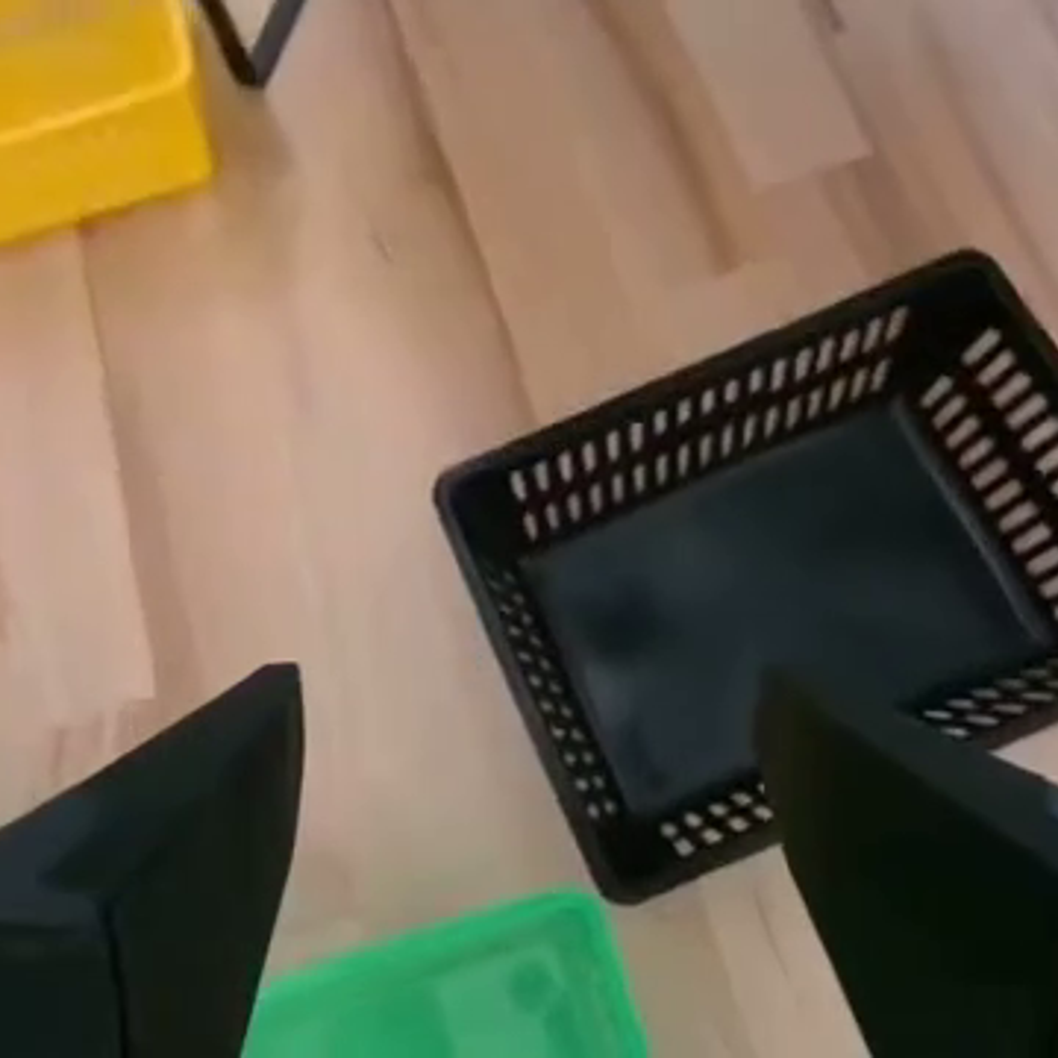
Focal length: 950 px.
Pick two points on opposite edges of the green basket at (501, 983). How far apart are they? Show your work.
Real size ≈ 7.5 cm
Edges: (292, 974), (624, 974)
Size in pixels = 624 − 292 = 332 px
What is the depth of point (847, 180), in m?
0.314
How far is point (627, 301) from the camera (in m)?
0.312
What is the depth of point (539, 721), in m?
0.220
